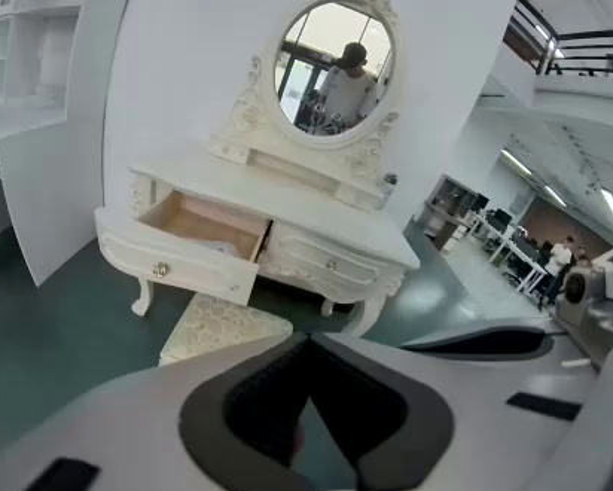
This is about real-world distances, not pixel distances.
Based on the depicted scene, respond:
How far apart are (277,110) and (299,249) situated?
1.853ft

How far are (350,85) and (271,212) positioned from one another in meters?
0.61

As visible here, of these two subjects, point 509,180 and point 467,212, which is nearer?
point 467,212

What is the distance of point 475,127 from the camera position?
2937 mm

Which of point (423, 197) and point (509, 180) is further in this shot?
point (509, 180)

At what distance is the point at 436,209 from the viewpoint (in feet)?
11.49

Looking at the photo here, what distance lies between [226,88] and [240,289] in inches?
31.73

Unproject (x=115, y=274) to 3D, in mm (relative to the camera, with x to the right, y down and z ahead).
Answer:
(-1020, 174, 989)

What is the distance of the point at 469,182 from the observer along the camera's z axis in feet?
11.42

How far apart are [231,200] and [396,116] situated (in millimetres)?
718

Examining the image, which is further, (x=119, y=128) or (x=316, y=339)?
(x=119, y=128)

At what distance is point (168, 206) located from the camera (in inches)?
23.47

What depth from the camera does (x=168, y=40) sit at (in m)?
0.64

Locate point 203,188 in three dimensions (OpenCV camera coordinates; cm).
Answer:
(-28.6, -15.5, 57.1)

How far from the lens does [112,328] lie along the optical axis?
2.611 ft

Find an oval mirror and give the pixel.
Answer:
(339, 64)

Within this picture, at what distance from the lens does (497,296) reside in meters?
3.07

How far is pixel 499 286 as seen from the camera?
11.252 feet
